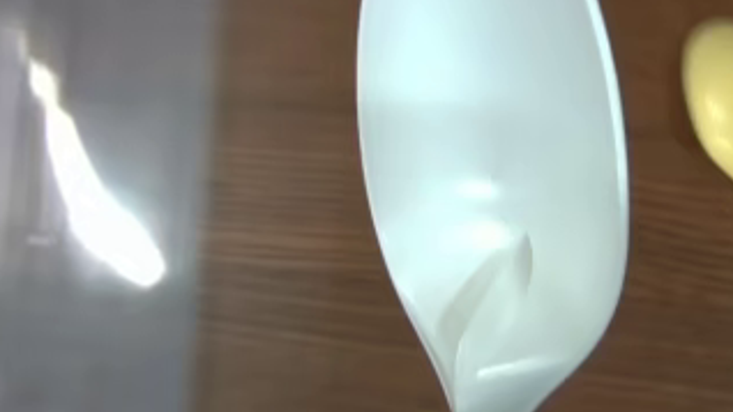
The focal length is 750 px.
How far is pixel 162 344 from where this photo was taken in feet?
0.84

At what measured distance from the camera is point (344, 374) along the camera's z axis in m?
0.24

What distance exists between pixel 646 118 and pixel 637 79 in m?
0.01

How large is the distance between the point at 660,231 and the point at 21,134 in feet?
0.71

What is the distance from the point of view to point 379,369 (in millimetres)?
236

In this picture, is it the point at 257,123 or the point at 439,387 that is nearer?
the point at 439,387

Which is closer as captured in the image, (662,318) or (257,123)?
(662,318)

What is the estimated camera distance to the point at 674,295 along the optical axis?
0.696 feet

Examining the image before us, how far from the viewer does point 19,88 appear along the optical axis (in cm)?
28.0

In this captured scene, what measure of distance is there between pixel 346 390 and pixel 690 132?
0.13 metres

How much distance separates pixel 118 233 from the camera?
0.26m

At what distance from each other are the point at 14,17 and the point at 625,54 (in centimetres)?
21.3

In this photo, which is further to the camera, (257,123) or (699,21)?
(257,123)

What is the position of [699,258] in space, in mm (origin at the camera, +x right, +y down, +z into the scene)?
(99, 16, 211)

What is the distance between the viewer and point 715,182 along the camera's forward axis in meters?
0.21

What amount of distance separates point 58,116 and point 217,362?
0.336 ft

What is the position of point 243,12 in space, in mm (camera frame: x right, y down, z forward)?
(-40, -66, 260)

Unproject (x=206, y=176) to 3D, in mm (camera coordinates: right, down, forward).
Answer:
(-51, -10, 258)

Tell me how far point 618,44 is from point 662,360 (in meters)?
0.10

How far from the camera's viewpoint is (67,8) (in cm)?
27.8

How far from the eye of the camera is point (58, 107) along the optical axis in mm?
275
